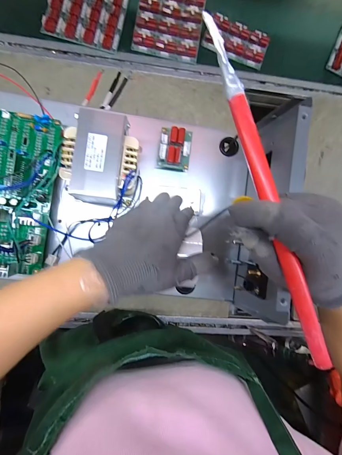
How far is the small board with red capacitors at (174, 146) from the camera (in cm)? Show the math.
Edges: (178, 126), (172, 170)
Real size ≈ 6.2 cm
Size in pixels = √((178 - 172)² + (170 - 126)²) = 44 px
Focal length ≈ 240 px
Depth = focal length × real size / size in pixels = 240 × 6.2 / 44 = 33.8 cm
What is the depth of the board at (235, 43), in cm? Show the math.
Edges: (204, 31), (264, 57)
Real size ≈ 17.0 cm
Size in pixels = √((264 - 204)² + (57 - 31)²) = 65 px
Depth = focal length × real size / size in pixels = 240 × 17.0 / 65 = 62.8 cm
